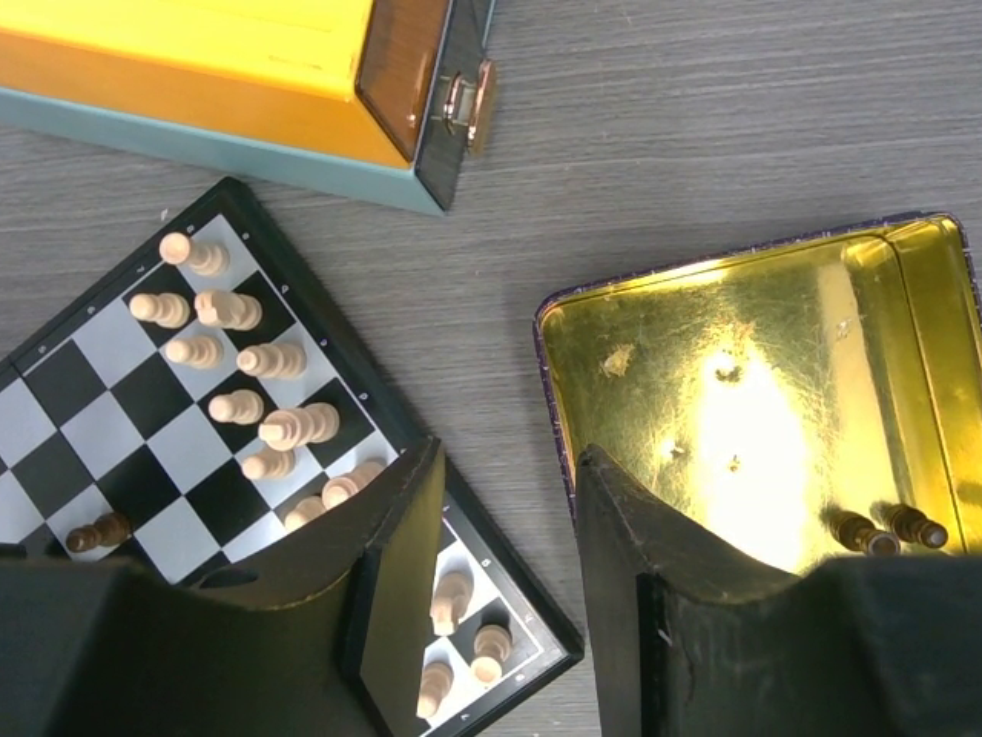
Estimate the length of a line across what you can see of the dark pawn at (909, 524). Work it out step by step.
True size ≈ 2.8 cm
Endpoints: (889, 511), (941, 546)
Apparent size = √((941 - 889)² + (546 - 511)²) = 63 px
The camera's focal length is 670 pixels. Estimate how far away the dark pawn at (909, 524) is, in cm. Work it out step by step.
Distance from the camera = focal length × true size / apparent size = 670 × 2.8 / 63 = 29.8 cm
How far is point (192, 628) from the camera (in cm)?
4.2
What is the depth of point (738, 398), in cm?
31.0
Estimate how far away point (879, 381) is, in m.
0.305
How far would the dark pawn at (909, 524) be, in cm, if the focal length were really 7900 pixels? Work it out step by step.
Distance from the camera = focal length × true size / apparent size = 7900 × 2.8 / 63 = 351.1 cm
